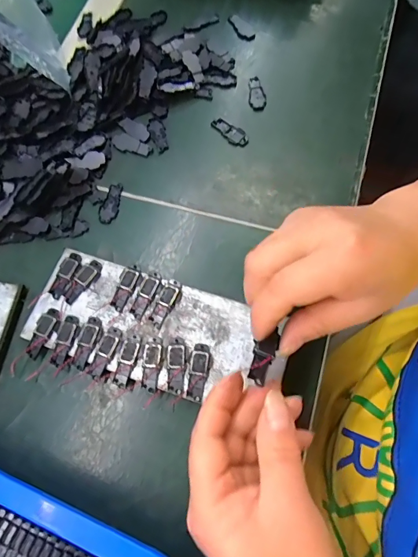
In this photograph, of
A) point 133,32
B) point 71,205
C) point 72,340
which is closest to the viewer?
point 72,340

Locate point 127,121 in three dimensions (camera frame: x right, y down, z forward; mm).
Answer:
(-78, -151, 352)

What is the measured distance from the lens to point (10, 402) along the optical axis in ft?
0.90

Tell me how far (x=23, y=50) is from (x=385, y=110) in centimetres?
56.1

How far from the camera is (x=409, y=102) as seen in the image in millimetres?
608

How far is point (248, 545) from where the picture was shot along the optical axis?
0.547 feet

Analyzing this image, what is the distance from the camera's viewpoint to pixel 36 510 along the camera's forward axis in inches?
8.07

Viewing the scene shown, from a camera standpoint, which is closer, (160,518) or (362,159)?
(160,518)

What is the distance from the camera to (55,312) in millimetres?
285

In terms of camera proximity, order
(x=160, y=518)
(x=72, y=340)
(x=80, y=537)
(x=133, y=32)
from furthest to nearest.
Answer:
(x=133, y=32), (x=72, y=340), (x=160, y=518), (x=80, y=537)

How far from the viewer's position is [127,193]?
0.33 metres

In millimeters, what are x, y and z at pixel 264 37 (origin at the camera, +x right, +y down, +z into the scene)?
(58, -254, 387)

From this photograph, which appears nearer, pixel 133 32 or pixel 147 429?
pixel 147 429

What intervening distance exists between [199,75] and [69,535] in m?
0.39

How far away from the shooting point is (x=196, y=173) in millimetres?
333

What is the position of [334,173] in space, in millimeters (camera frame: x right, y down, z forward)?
(112, -94, 328)

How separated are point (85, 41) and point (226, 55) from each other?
6.16 inches

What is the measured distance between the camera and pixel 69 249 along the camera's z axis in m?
0.31

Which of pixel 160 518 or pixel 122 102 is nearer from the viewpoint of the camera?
pixel 160 518

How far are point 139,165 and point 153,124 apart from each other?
48 millimetres

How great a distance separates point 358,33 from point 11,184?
0.38 metres

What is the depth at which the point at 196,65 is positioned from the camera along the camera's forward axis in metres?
0.37

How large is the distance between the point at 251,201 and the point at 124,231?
0.372ft
